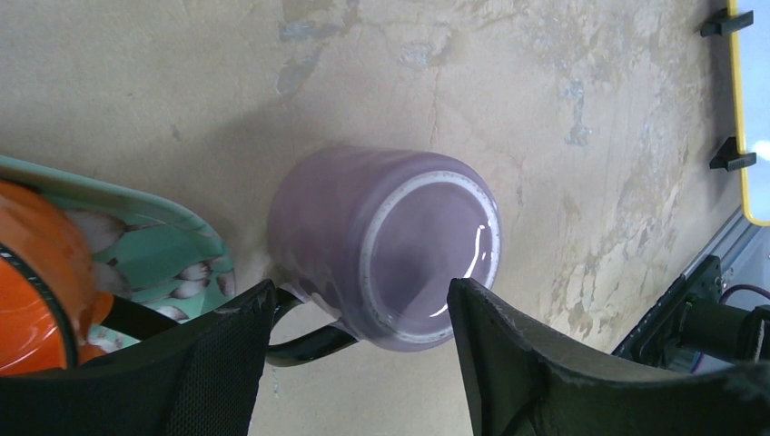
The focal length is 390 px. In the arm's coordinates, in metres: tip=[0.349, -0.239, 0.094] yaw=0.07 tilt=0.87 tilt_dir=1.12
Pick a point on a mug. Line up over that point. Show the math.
Mug: at (383, 220)
Spot straight below the gripper: (370, 287)
Offset right in the image ≈ 0.002 m
Offset up in the image ≈ 0.026 m
Image right, in the arm's axes = (cos(yaw), sin(yaw)) = (cos(0.07), sin(0.07)) = (0.998, 0.070)
Image up, in the arm's axes = (-sin(yaw), cos(yaw)) = (-0.070, 0.998)
Move = offset right × image right + offset up × image up = 0.002 × (0.998, 0.070) + 0.026 × (-0.070, 0.998) = (0.000, 0.026) m
New position = tip + move = (0.349, -0.239) + (0.000, 0.026) = (0.349, -0.213) m
Length of the move = √(0.000² + 0.026²) = 0.026 m
Lined up before moving (within 0.02 m)? 0.026 ≥ 0.02, so no
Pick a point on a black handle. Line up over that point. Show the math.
Black handle: at (324, 341)
Spot straight below the gripper: (370, 287)
Offset right in the image ≈ -0.015 m
Offset up in the image ≈ -0.022 m
Image right, in the arm's axes = (cos(yaw), sin(yaw)) = (cos(0.07), sin(0.07)) = (0.998, 0.070)
Image up, in the arm's axes = (-sin(yaw), cos(yaw)) = (-0.070, 0.998)
Move = offset right × image right + offset up × image up = -0.015 × (0.998, 0.070) + (-0.022) × (-0.070, 0.998) = (-0.013, -0.023) m
New position = tip + move = (0.349, -0.239) + (-0.013, -0.023) = (0.336, -0.262) m
Length of the move = √((-0.013)² + (-0.023)²) = 0.026 m
Lined up before moving (within 0.02 m)? 0.026 ≥ 0.02, so no
